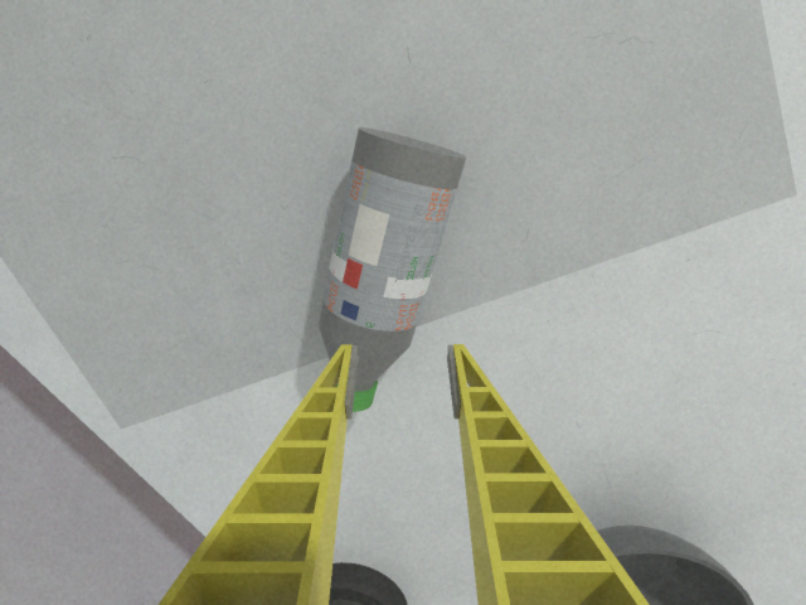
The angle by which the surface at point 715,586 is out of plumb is 31 deg.
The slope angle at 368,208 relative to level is 22 deg.
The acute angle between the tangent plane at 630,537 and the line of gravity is 20 deg.
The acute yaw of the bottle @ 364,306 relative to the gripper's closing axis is 75 deg.
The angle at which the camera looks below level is 67 deg.
